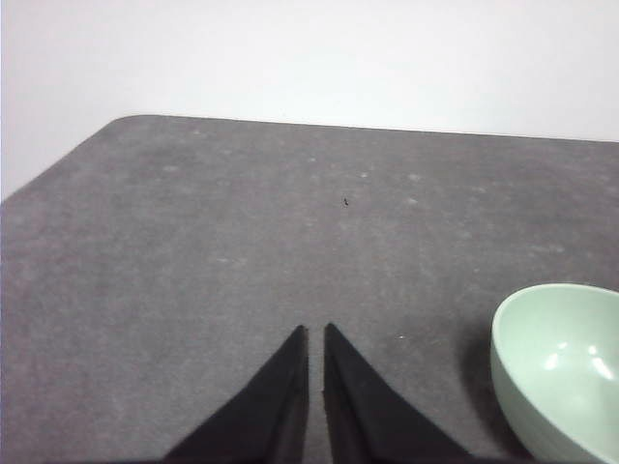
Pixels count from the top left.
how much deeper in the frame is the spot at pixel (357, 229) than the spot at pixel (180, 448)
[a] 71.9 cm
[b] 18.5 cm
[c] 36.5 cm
c
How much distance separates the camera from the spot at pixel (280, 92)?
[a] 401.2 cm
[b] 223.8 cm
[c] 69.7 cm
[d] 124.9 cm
c
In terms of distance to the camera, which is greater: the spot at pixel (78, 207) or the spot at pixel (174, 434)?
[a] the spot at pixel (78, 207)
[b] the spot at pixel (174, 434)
a
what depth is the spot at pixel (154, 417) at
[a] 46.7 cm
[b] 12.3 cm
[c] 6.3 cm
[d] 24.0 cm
d
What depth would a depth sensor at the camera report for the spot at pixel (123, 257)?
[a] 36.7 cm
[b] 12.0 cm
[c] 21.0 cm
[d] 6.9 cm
a
